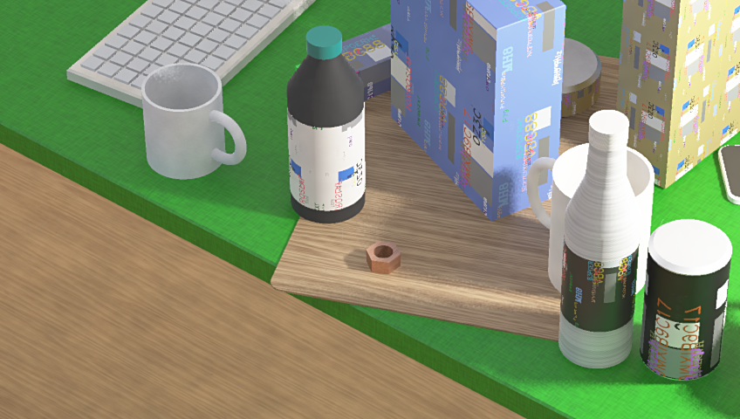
The photo places the nut at <383, 252> at a depth of 2.3 m.
Comparing the spot at pixel <124, 17> with the spot at pixel <113, 263>, the nearer to the camera is the spot at pixel <124, 17>.
The 3D distance between the bottle at <325, 132> and the nut at <383, 252> comes to 0.1 m.
From where the picture was taken, the bottle at <325, 132> is about 2.2 m away.
Looking through the camera, the box at <481, 92> is about 2.2 m away.
